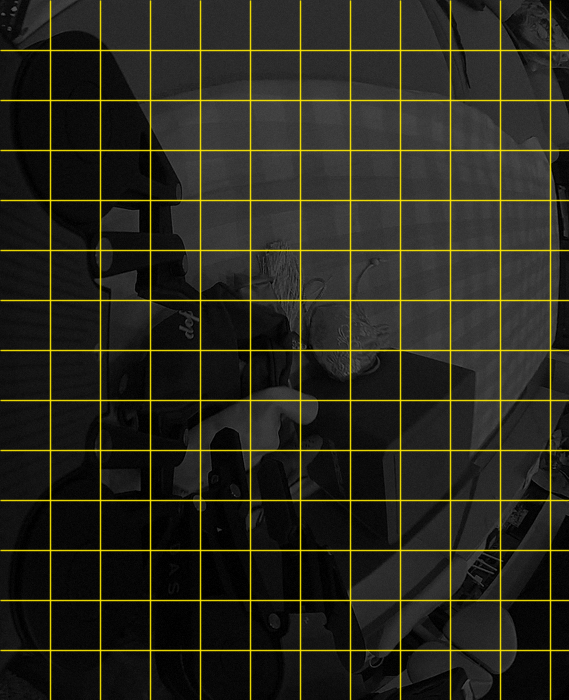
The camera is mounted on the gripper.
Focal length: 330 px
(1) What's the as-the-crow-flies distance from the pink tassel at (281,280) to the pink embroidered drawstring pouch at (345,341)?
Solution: around 69 millimeters
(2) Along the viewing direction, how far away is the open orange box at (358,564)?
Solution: around 224 millimeters
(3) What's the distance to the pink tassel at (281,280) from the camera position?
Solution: around 247 millimeters
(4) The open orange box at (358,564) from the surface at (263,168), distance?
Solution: around 326 millimeters
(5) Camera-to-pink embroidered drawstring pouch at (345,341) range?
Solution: around 252 millimeters
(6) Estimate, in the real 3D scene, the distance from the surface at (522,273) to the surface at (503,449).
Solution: around 1736 millimeters
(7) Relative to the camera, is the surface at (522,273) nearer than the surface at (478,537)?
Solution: yes
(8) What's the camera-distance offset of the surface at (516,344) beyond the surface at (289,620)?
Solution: around 440 millimeters
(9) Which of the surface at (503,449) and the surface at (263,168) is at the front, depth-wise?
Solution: the surface at (263,168)
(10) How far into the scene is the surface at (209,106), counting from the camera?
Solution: around 185 millimeters
